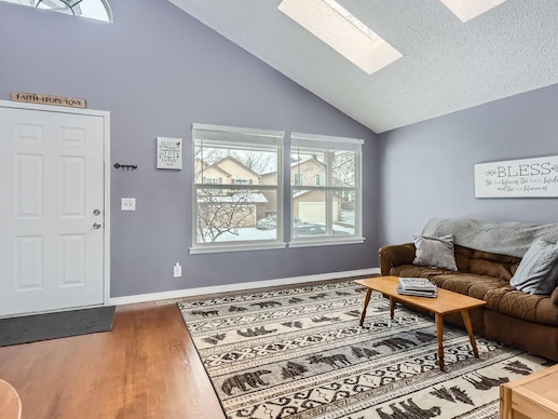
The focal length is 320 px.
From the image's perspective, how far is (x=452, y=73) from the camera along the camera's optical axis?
3.19 metres

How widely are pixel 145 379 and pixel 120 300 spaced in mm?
1690

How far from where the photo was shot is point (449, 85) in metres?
3.37

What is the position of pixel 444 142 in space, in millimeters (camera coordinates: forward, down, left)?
(3893, -849, -2083)

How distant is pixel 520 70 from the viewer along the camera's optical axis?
283 cm

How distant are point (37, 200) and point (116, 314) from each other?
1.36m

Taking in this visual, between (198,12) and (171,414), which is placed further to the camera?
(198,12)

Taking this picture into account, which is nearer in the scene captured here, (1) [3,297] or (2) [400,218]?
(1) [3,297]

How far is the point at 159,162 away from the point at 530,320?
12.1 feet

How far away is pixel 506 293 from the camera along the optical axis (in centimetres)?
238

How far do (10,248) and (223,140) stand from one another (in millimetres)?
2385

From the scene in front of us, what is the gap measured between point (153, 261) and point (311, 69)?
297 cm

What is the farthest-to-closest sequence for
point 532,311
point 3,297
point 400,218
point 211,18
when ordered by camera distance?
point 400,218 > point 211,18 > point 3,297 > point 532,311

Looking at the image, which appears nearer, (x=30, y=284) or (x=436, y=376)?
(x=436, y=376)

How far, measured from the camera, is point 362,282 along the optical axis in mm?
2854

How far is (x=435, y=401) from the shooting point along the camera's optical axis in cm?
175

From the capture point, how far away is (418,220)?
4293 millimetres

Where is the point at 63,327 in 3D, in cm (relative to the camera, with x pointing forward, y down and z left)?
(288, 104, 190)

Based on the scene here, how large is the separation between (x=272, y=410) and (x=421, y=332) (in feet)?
5.15

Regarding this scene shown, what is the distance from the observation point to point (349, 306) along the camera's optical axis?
3341 mm

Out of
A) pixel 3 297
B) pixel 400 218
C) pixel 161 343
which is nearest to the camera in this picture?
pixel 161 343

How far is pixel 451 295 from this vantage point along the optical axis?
243cm

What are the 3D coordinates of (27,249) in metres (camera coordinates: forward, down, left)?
(3.19, 0.39, 2.44)
